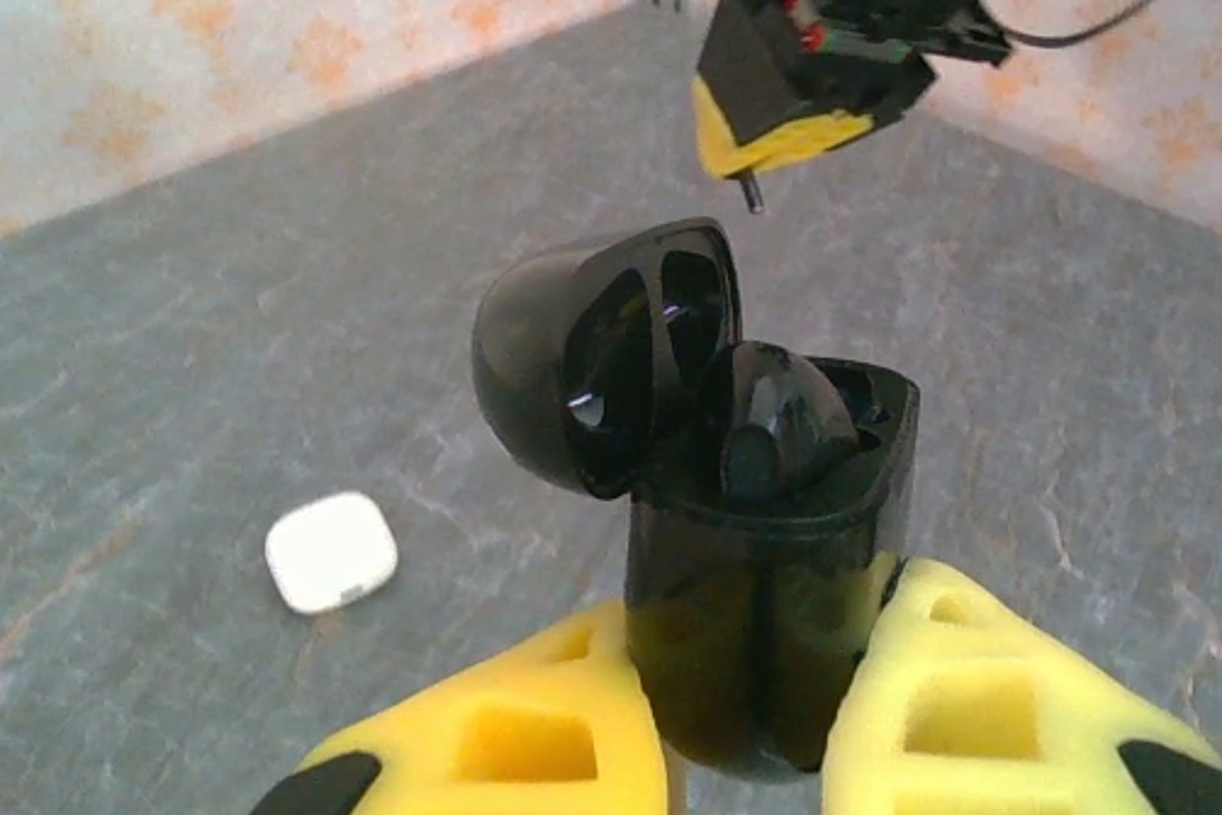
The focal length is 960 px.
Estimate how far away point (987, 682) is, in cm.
7.1
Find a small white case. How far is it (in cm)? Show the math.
Pixel: (329, 553)
Endpoints: (312, 505), (351, 602)
Size in pixels = sqrt((351 - 312)^2 + (602 - 505)^2) = 105 px
True size: about 4.3 cm
Distance = focal length * true size / size in pixels = 960 * 4.3 / 105 = 39.3 cm
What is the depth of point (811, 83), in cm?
30.8
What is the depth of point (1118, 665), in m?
0.384
